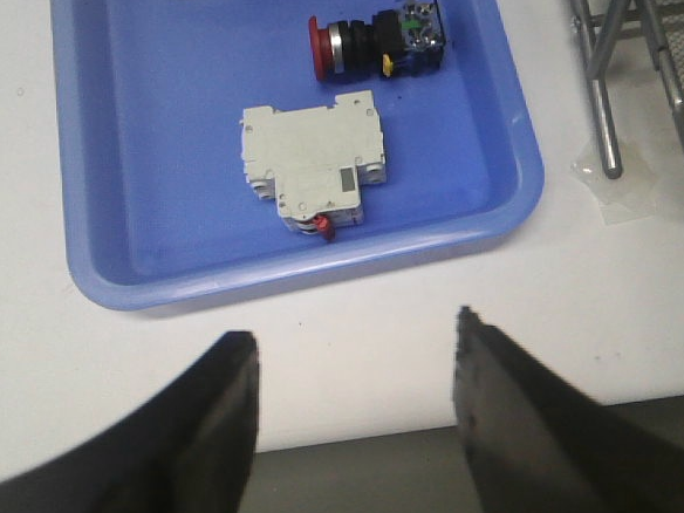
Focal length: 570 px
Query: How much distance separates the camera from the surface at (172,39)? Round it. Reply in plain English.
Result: The camera sees the surface at (172,39) at a depth of 37 cm.
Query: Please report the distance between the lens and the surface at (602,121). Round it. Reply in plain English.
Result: Measured from the camera, the surface at (602,121) is 32 cm away.
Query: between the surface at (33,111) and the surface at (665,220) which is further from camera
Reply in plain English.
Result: Measured from the camera, the farther of the surface at (33,111) and the surface at (665,220) is the surface at (33,111).
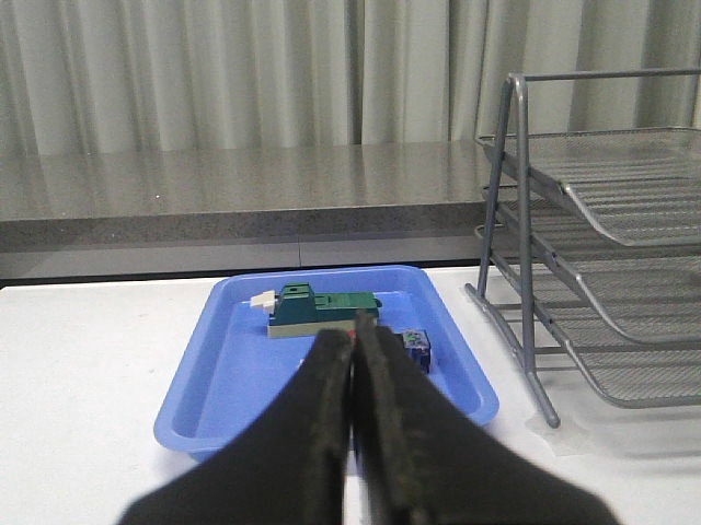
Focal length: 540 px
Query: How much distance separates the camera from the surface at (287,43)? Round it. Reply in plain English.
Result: The camera sees the surface at (287,43) at a depth of 119 cm.
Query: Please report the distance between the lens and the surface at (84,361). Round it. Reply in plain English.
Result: Measured from the camera, the surface at (84,361) is 55 cm away.
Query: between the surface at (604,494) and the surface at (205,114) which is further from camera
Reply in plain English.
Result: Measured from the camera, the farther of the surface at (604,494) and the surface at (205,114) is the surface at (205,114).
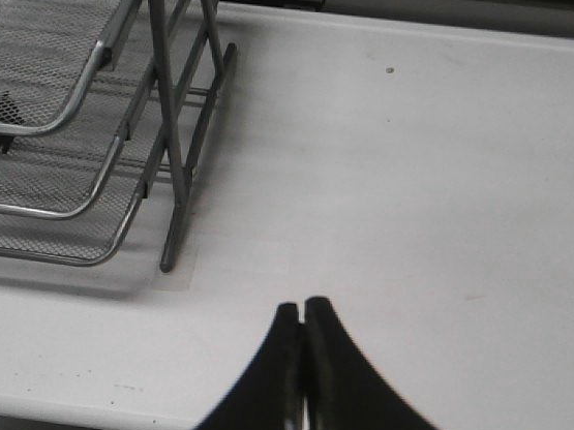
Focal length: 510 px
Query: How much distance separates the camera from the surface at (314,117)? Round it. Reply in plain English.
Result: The camera sees the surface at (314,117) at a depth of 51 cm.
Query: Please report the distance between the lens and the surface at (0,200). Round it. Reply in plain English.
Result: Measured from the camera, the surface at (0,200) is 33 cm away.
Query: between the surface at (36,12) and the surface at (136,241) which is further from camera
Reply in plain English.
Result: Measured from the camera, the farther of the surface at (36,12) and the surface at (136,241) is the surface at (136,241).
